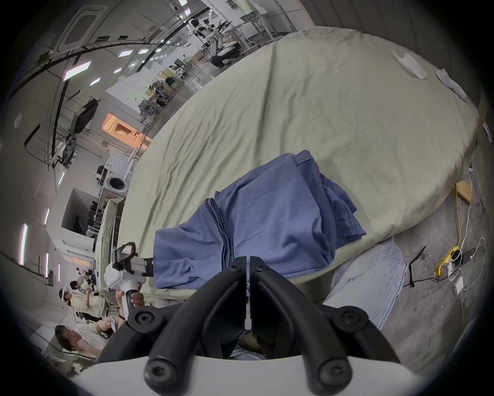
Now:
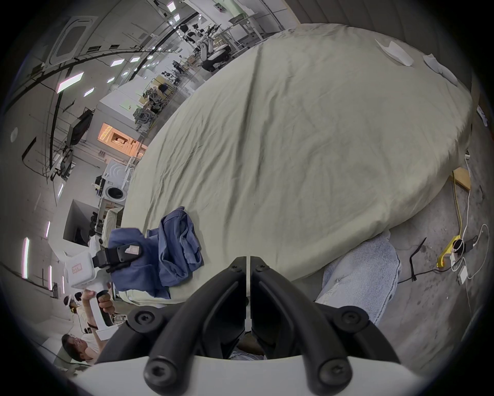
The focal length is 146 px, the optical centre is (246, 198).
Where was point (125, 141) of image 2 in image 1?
[129, 133]
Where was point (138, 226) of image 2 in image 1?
[141, 218]
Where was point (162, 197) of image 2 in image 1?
[170, 190]
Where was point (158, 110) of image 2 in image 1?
[164, 103]
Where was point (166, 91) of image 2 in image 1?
[173, 84]
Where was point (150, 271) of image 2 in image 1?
moved
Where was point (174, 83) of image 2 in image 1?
[181, 77]
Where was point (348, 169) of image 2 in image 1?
[366, 173]
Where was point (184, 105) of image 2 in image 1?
[194, 99]
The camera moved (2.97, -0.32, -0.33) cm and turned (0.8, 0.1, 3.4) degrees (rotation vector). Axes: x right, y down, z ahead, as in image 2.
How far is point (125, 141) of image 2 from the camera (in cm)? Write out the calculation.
Same point in image 1: (129, 133)
Lens distortion: too large to triangulate
Depth by eye ≈ 540.8 cm
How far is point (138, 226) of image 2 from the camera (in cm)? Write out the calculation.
Same point in image 1: (141, 218)
Lens distortion: too large to triangulate
Depth by eye ≈ 54.3 cm
